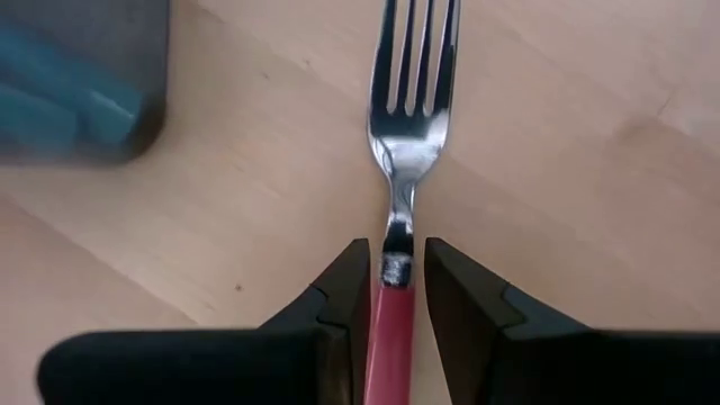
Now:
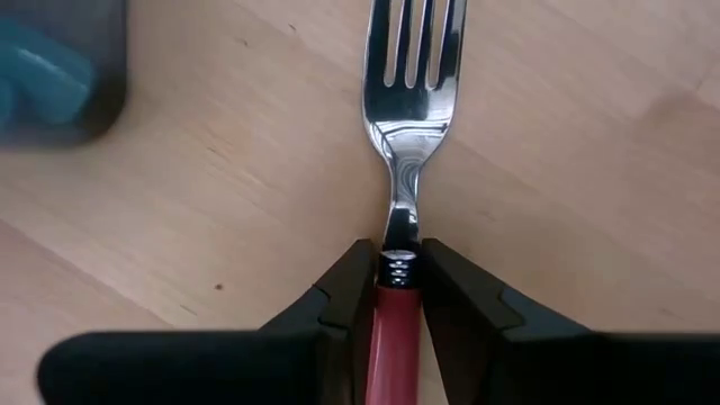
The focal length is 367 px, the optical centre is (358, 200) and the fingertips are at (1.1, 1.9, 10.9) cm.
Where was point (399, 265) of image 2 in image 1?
[396, 265]
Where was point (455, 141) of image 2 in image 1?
[449, 157]
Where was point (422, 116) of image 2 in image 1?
[419, 138]
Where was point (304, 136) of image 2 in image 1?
[316, 156]
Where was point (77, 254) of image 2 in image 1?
[114, 257]
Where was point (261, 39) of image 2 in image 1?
[280, 73]
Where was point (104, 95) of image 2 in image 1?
[148, 121]
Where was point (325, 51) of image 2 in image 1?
[335, 83]
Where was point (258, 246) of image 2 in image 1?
[271, 252]
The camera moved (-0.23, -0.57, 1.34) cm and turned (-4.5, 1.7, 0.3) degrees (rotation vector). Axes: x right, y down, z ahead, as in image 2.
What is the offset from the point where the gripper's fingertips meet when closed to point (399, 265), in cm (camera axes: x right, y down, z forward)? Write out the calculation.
Match in image 1: (396, 265)
Lens distortion: small
Corrected for the turn = (396, 265) rotated by (4.5, -1.7, -0.3) degrees = (385, 235)
Parallax in y = 235 - 265 = -30 px
Pixels from centre = 235 - 200 = 35 px
Depth = (focal length * move down - pixels from centre * move ahead) / parallax = (367 * (-0.57) - 35 * 1.34) / (-30) = (-209.19 - 46.9) / (-30) = -256.09 / (-30) = 8.5 cm
Right of the camera = (x - centre x) * depth / focal length = (399 - 358) * 8.5 / 367 = 0.9 cm
Down from the camera = (y - centre y) * depth / focal length = (265 - 200) * 8.5 / 367 = 1.5 cm
From the fingertips = (right, down, depth) - fingertips = (0.9, 1.5, 8.5) - (1.1, 1.9, 10.9) = (-0.2, -0.4, -2.4) cm
Between the fingers? maybe
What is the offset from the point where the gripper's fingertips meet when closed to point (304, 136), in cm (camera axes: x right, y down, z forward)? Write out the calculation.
Match in image 1: (316, 156)
Lens distortion: small
Corrected for the turn = (316, 156) rotated by (4.5, -1.7, -0.3) degrees = (304, 126)
Parallax in y = 126 - 136 = -10 px
Pixels from centre = 126 - 200 = -74 px
Depth = (focal length * move down - pixels from centre * move ahead) / parallax = (367 * (-0.57) - (-74) * 1.34) / (-10) = (-209.19 - (-99.16)) / (-10) = -110.03 / (-10) = 11.0 cm
Right of the camera = (x - centre x) * depth / focal length = (304 - 358) * 11.0 / 367 = -1.6 cm
Down from the camera = (y - centre y) * depth / focal length = (136 - 200) * 11.0 / 367 = -1.9 cm
From the fingertips = (right, down, depth) - fingertips = (-1.6, -1.9, 11.0) - (1.1, 1.9, 10.9) = (-2.7, -3.8, 0.1) cm
Between the fingers? no
